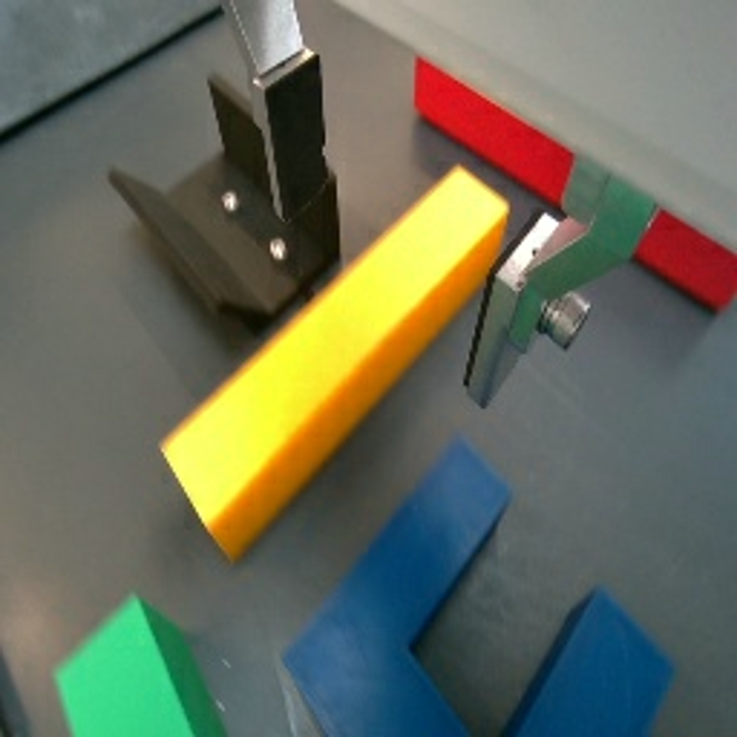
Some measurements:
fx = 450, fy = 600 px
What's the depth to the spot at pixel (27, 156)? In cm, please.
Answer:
34.8
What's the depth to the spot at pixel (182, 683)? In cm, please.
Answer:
15.8
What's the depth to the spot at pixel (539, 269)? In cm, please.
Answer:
11.3
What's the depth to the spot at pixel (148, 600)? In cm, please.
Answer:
20.2
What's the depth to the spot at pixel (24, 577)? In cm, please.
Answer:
20.8
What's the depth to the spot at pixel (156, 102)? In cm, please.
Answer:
37.4
